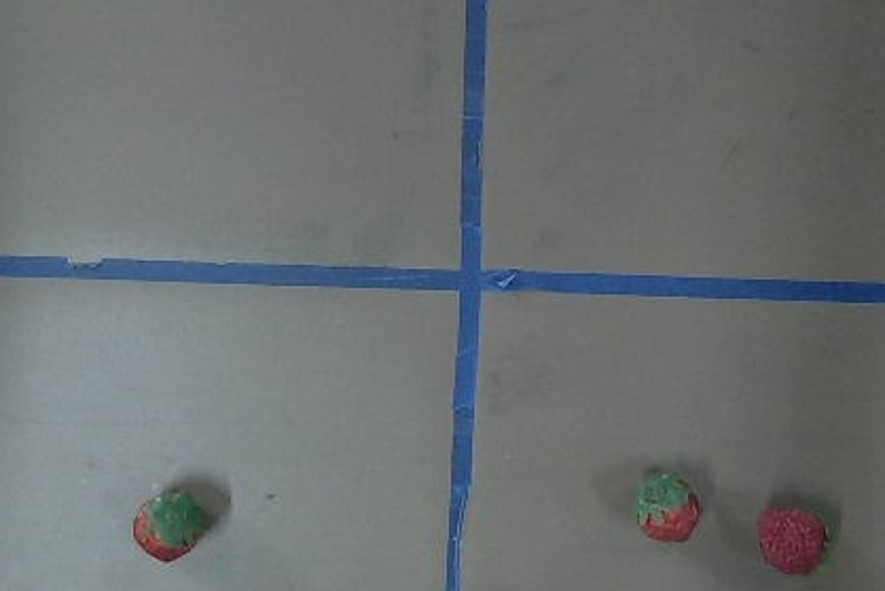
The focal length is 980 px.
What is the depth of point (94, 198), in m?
0.461
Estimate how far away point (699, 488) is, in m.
0.488
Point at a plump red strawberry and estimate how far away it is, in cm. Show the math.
Position in the image: (792, 536)
Endpoints: (761, 541), (828, 541)
Span in pixels = 828 - 761 = 67 px
True span: about 3.2 cm
Distance = focal length * true span / span in pixels = 980 * 3.2 / 67 = 46.8 cm
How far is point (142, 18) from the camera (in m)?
0.452
